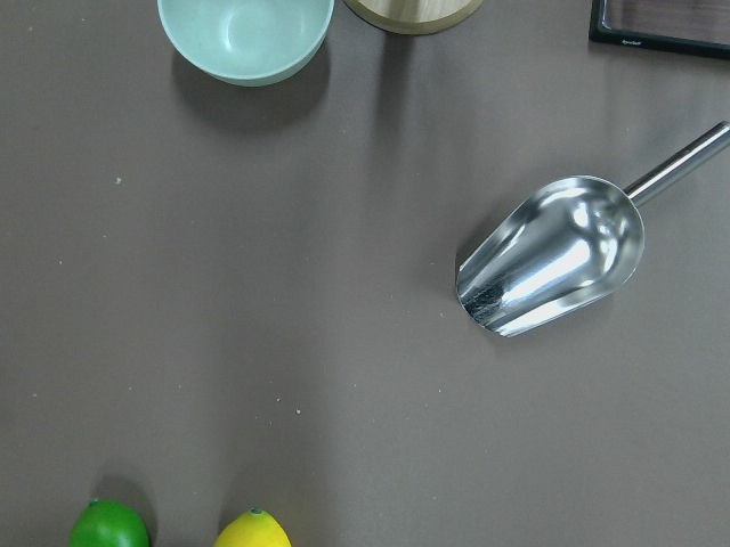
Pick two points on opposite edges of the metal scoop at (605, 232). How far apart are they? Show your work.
Physical size ~ 8.9 cm
Edges: (577, 177), (628, 278)
Apparent size = sqrt((628 - 577)**2 + (278 - 177)**2) = 113 px
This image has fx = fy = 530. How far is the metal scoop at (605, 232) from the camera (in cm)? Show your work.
Depth = focal length * physical size / apparent size = 530 * 8.9 / 113 = 41.7 cm
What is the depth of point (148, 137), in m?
0.45
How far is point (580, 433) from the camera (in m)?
0.44
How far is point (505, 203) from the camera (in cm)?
44.9
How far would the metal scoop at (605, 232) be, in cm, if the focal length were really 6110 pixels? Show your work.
Depth = focal length * physical size / apparent size = 6110 * 8.9 / 113 = 481.2 cm
